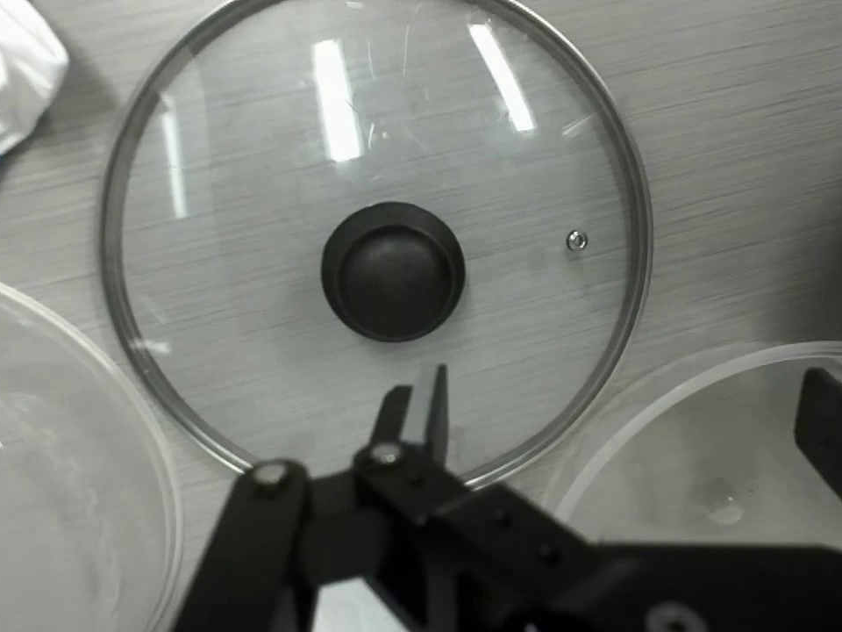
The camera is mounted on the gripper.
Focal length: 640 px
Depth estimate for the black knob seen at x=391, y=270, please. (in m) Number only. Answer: 0.245
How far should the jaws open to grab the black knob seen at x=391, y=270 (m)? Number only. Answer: 0.056
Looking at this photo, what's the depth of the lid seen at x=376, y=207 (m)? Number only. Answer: 0.253
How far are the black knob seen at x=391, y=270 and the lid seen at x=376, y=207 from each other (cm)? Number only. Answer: 2.8
